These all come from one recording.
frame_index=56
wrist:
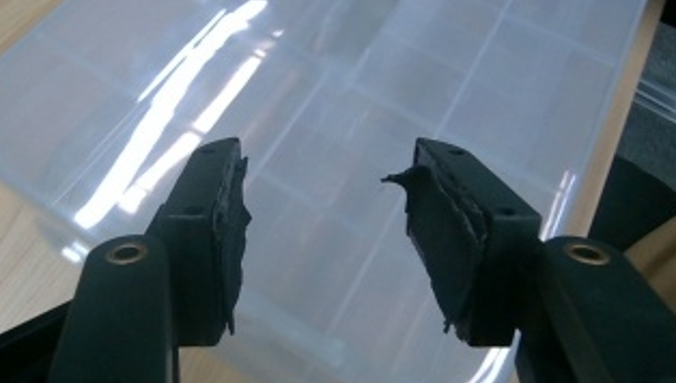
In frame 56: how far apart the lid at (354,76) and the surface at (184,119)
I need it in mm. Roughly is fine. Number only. 138
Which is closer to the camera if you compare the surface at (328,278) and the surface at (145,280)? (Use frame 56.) surface at (145,280)
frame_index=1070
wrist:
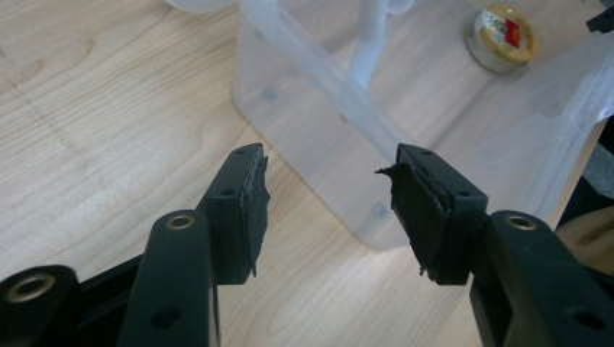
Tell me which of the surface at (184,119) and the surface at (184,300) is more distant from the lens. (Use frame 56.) surface at (184,119)
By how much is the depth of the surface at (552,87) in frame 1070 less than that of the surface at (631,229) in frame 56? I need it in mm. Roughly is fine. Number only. 181
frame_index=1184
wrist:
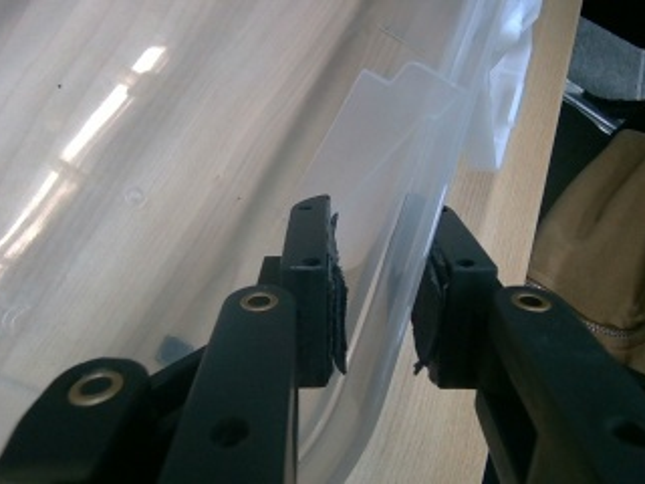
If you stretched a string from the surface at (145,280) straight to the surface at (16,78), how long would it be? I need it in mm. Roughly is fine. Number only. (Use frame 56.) 352
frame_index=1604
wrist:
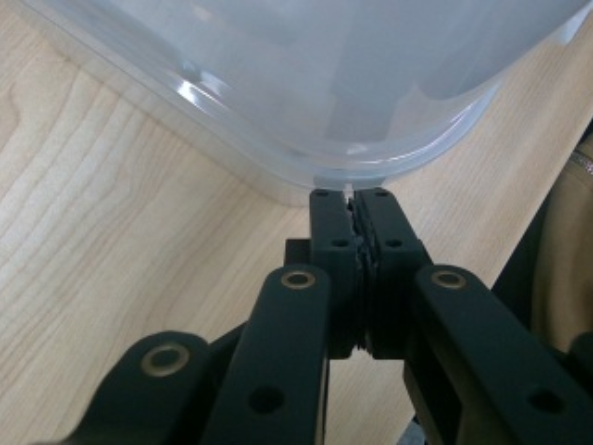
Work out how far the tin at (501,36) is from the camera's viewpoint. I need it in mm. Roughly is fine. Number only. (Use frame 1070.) 310
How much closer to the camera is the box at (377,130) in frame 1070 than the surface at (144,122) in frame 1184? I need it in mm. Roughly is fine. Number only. 43
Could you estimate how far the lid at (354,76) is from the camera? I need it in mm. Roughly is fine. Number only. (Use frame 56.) 376
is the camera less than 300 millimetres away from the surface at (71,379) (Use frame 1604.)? yes
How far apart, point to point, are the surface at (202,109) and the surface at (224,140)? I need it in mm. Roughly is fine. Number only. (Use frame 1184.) 16
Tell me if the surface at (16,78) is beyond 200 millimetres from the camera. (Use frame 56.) yes
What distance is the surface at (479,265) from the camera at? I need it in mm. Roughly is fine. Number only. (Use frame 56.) 82
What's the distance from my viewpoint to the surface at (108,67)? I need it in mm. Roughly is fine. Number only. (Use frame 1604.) 204
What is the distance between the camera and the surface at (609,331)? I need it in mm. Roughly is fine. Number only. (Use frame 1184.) 242
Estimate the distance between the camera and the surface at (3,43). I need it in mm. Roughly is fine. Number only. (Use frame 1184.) 171
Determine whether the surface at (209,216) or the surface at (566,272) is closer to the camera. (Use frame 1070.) surface at (566,272)
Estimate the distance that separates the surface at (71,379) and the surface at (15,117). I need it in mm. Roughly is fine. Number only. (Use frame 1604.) 128
